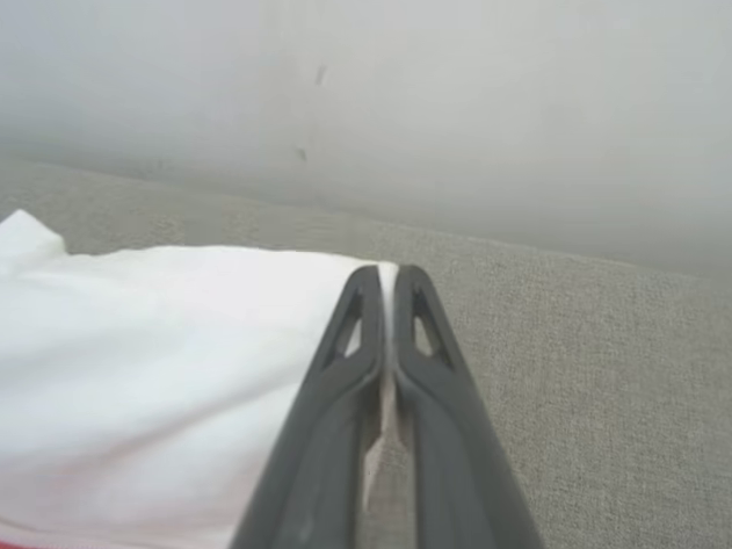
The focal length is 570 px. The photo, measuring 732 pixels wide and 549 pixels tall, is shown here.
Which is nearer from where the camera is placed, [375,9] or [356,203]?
[375,9]

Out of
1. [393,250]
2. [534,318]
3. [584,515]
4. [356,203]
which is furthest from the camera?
[356,203]

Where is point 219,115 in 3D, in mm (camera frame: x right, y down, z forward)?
(-123, -134, 478)

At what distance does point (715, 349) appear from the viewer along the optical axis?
0.259m

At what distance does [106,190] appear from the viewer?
36.0cm

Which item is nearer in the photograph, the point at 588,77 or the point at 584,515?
the point at 584,515

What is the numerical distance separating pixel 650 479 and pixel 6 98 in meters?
0.610

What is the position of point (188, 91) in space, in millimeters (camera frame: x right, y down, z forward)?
(-146, -151, 467)

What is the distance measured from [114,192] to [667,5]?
34.7cm

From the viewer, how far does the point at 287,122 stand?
0.460 meters

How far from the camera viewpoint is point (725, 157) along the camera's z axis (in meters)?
0.360

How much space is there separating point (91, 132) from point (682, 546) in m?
0.560

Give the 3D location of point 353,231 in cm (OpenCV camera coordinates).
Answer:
(-0.7, -2.5, 32.9)

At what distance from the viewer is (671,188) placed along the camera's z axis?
0.394m

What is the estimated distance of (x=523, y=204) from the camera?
450mm

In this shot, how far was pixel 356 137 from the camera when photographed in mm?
449

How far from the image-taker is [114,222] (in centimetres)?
33.7

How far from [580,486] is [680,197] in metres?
0.268

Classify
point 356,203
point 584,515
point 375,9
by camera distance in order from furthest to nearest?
point 356,203
point 375,9
point 584,515

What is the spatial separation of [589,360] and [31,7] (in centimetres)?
48.5

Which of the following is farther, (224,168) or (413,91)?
(224,168)

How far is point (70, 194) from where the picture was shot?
0.357 metres

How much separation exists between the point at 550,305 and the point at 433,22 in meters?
0.199
